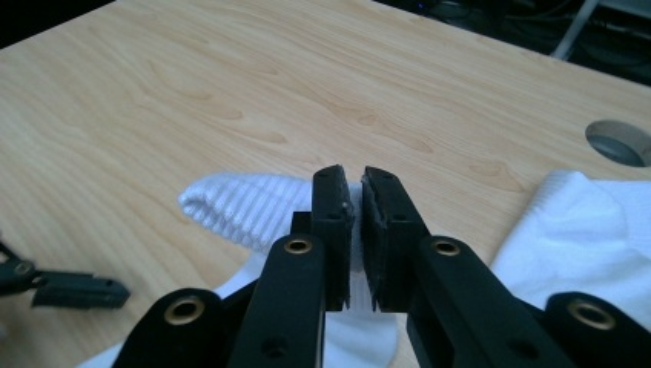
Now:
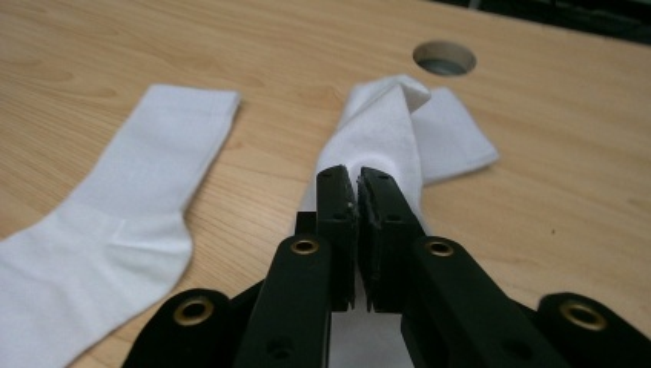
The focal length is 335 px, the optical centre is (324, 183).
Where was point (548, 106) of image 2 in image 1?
out of view
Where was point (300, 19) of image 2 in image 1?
[456, 77]
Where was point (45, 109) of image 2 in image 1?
[222, 148]
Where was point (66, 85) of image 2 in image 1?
[238, 124]
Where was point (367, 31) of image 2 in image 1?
[530, 100]
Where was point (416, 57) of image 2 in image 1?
[587, 136]
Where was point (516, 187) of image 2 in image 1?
out of view
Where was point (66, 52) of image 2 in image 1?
[232, 88]
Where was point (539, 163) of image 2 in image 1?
out of view
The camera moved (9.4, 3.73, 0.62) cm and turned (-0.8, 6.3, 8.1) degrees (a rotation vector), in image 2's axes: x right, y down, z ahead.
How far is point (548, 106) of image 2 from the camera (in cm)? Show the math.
In image 1: out of view, so can't triangulate
Depth by eye ≈ 23.0 cm
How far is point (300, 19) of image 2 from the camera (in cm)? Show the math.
In image 1: (456, 77)
Lens distortion: small
Without the rotation = (456, 77) rotated by (0.8, -6.3, -8.1) degrees = (400, 61)
Shift in x = 400 - 300 = 100 px
Pixels from centre = 400 - 324 = 76 px
Depth = (focal length × move right - pixels from centre × move ahead) / shift = (335 × 9.4 - 76 × 0.62) / 100 = (3149 - 47.12) / 100 = 3101.88 / 100 = 31.0 cm
